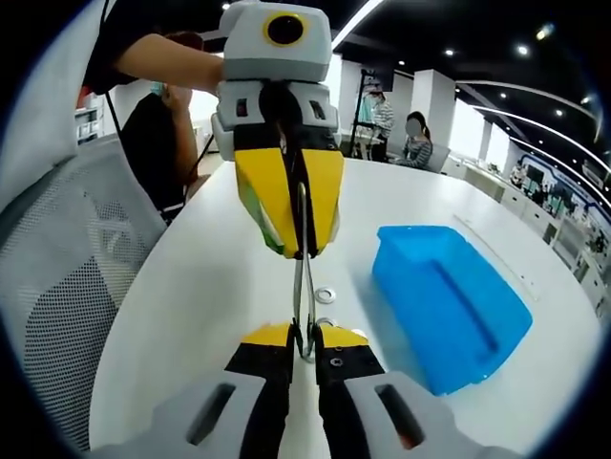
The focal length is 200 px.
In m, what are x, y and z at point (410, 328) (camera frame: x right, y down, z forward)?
(0.087, 0.080, 0.139)

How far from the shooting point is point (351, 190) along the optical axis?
16.87 inches

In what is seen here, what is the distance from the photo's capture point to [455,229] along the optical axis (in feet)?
1.080

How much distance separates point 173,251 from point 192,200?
15.6cm

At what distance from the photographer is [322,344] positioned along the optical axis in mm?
82

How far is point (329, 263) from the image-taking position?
222 mm

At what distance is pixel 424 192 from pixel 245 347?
0.579 m

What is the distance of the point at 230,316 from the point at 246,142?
0.446 ft

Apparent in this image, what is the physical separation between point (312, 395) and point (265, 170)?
138 millimetres

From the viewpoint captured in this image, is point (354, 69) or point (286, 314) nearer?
point (286, 314)

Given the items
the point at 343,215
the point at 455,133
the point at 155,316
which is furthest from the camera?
the point at 455,133

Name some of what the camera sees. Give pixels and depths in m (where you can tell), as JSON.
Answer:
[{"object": "office chair", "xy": [67, 278]}, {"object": "blue container", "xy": [450, 301], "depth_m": 0.173}]

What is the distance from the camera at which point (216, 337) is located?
132mm

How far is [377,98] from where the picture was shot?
5.437 ft

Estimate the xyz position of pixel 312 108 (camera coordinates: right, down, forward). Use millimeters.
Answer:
(4, -78, 109)

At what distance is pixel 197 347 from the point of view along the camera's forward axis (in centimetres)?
12.0

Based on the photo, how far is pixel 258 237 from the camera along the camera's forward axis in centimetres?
25.1

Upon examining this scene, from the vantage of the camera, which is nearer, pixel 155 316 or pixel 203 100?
pixel 155 316
